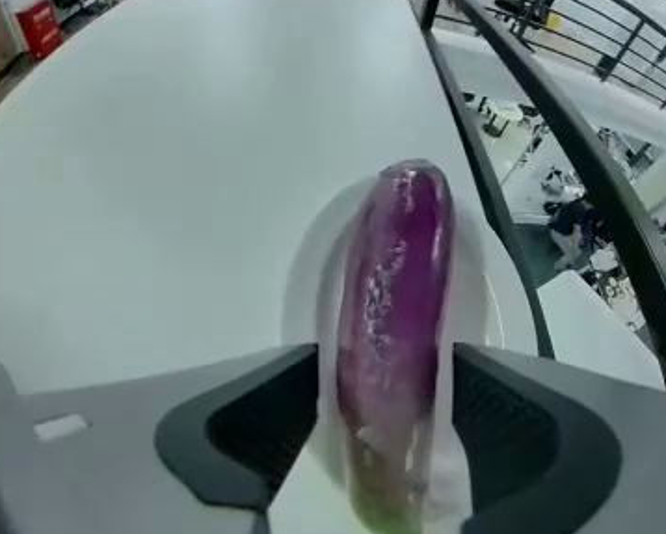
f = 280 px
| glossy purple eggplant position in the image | (393,317) |
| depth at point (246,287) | 15.9 cm |
